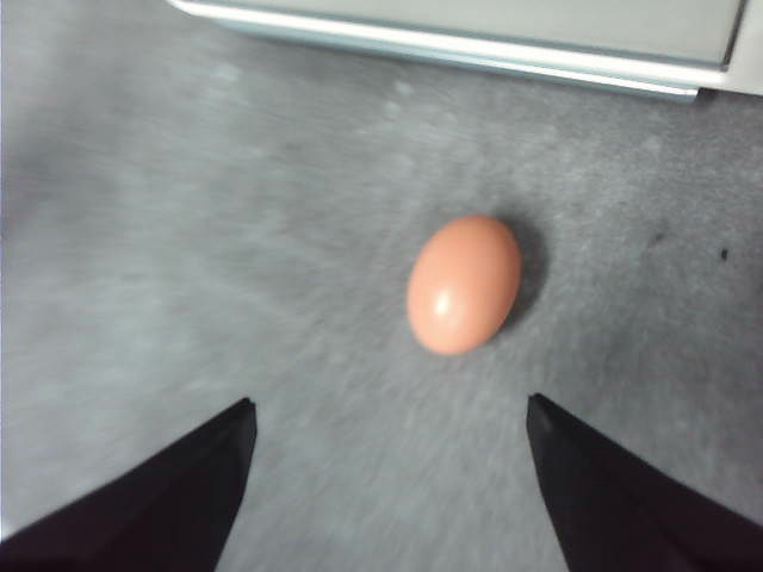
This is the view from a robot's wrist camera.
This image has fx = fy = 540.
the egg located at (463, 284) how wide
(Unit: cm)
4.3cm.
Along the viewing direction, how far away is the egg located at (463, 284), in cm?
20.8cm.
